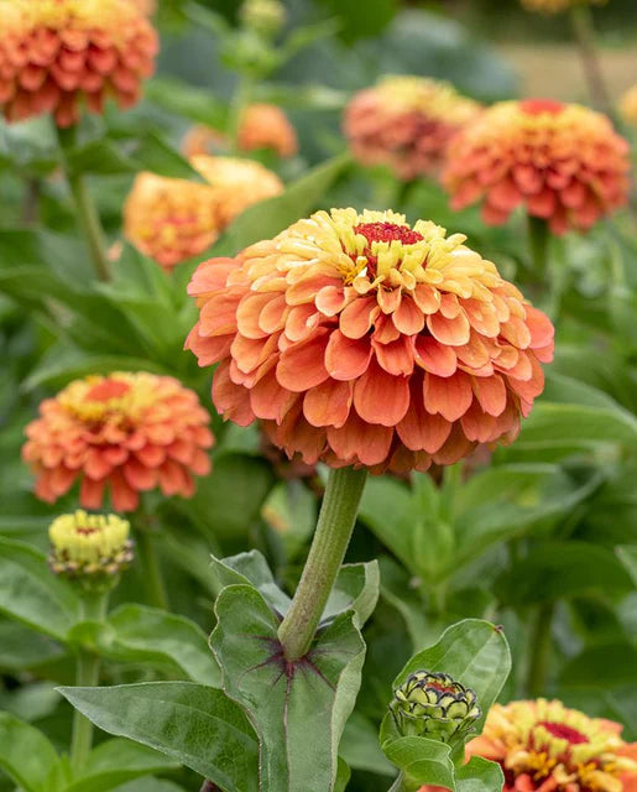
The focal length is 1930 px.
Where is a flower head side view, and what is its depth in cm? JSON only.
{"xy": [119, 439], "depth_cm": 61.3}
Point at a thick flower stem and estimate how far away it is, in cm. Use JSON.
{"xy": [323, 559], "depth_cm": 45.3}
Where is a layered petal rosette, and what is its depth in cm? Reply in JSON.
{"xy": [370, 343], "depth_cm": 42.8}
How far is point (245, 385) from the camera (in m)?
0.42
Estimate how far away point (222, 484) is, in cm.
69.5
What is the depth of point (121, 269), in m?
0.77
